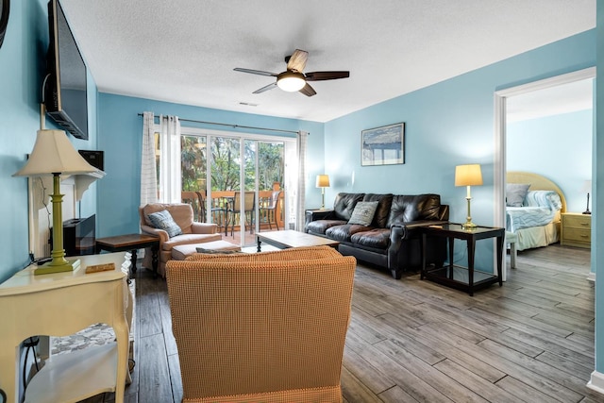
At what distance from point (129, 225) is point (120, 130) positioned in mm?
1427

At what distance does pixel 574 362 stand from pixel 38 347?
319cm

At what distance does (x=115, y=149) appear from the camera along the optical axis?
171 inches

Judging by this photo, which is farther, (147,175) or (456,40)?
(147,175)

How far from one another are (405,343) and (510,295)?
161cm

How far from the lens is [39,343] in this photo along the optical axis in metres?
1.62

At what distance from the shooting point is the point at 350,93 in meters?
4.41

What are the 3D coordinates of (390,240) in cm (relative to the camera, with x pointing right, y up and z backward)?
(107, -47, -354)

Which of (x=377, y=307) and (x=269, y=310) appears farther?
(x=377, y=307)

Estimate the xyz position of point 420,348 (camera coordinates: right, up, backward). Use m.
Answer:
(0.81, -1.01, -2.01)

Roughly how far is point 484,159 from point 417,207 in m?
0.97

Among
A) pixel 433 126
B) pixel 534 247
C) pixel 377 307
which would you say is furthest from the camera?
pixel 534 247

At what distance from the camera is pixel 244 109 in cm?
529

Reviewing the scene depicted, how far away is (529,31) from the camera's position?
8.75ft

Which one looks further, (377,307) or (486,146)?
(486,146)

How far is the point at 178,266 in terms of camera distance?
3.36 feet

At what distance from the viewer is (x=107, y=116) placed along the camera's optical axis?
429cm

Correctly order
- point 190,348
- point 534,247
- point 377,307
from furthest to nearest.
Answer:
point 534,247
point 377,307
point 190,348

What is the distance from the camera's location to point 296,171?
19.6ft

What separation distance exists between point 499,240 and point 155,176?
15.4ft

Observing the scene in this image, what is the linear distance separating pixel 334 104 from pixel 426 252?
2851mm

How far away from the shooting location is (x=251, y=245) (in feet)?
18.4

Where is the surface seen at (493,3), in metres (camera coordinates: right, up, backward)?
(1.47, 1.52, -2.25)
